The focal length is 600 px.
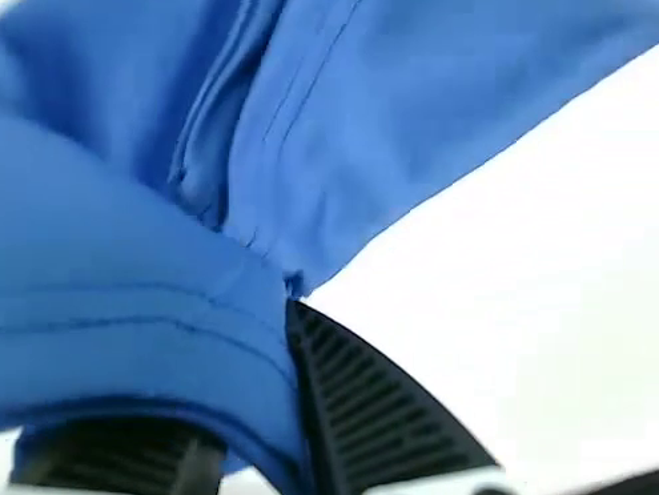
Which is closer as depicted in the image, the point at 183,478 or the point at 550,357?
the point at 183,478

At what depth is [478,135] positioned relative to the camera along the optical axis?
7.14 inches

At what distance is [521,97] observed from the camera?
177 mm

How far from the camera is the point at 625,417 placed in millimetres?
258

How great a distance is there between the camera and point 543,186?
0.204 metres

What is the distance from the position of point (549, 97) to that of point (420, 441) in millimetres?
126

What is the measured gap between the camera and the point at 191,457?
85 mm

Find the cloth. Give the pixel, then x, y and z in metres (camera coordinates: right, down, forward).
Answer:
[437,67], at (0.031, -0.051, 0.171)

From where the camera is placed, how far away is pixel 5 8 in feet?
0.541

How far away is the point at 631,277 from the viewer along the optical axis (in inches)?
8.83

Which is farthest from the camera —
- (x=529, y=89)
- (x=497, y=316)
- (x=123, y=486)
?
(x=497, y=316)

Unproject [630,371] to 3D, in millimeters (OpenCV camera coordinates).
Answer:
(119, 49, 246)

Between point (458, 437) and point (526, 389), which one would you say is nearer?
point (458, 437)

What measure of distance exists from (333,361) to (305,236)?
8.1 cm

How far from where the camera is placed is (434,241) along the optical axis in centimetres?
21.3

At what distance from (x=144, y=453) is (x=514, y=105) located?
0.465 feet

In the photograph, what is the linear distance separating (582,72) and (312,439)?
13.6 cm

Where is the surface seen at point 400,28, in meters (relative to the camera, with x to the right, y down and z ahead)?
(0.019, -0.060, 0.165)
